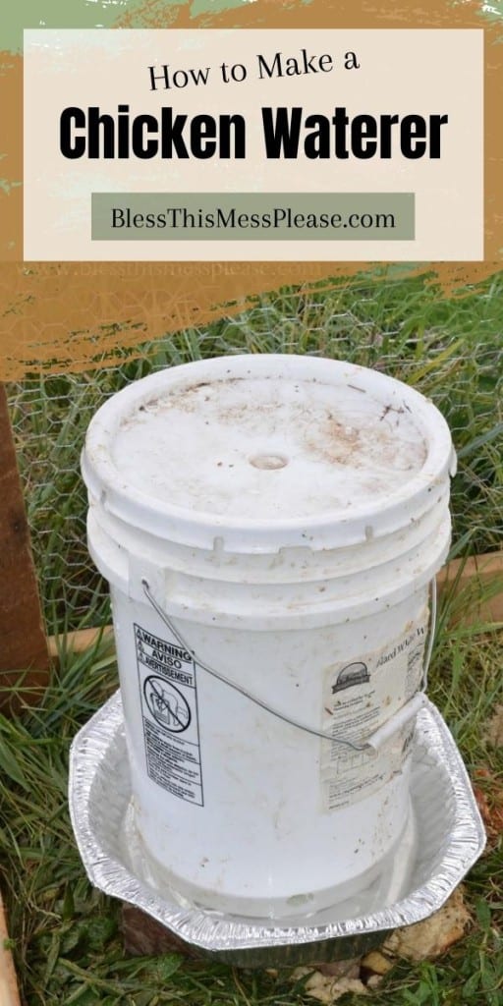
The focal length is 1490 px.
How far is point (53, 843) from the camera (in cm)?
155.0
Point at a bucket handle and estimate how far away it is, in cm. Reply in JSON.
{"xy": [375, 736], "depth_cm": 127.9}
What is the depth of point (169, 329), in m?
1.91
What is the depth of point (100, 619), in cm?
179.8
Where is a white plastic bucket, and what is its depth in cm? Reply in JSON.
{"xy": [271, 613], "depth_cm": 116.9}
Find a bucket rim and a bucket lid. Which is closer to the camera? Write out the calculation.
Bucket rim: at (262, 529), depth ≈ 113.8 cm
Bucket lid: at (266, 454), depth ≈ 127.4 cm
Comparison: 113.8 < 127.4
Answer: bucket rim
